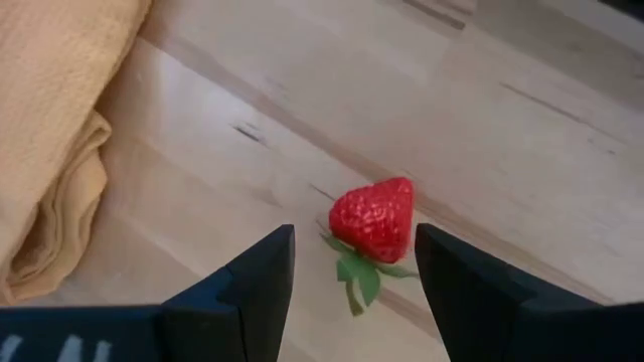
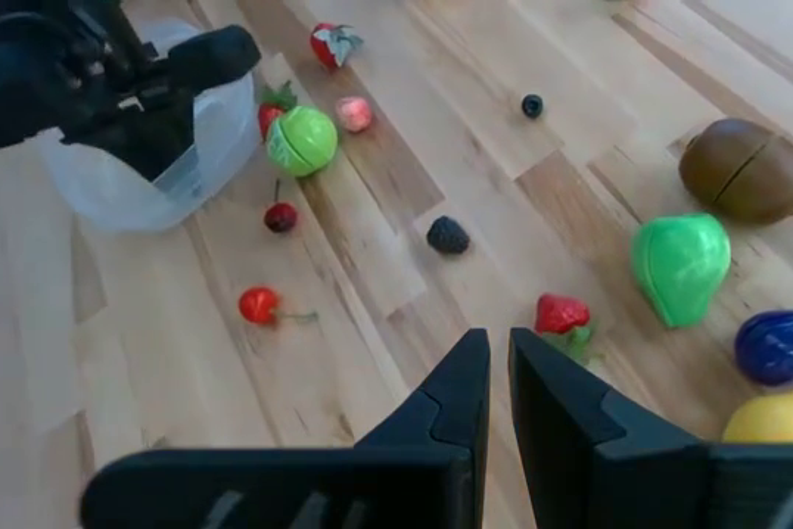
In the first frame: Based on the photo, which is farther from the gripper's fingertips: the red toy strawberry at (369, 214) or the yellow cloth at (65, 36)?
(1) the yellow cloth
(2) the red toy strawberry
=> 1
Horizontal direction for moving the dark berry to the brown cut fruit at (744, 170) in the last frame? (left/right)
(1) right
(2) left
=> 1
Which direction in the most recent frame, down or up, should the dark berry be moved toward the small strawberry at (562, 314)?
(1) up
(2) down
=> 2
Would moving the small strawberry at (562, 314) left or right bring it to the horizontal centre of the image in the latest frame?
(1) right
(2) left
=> 2
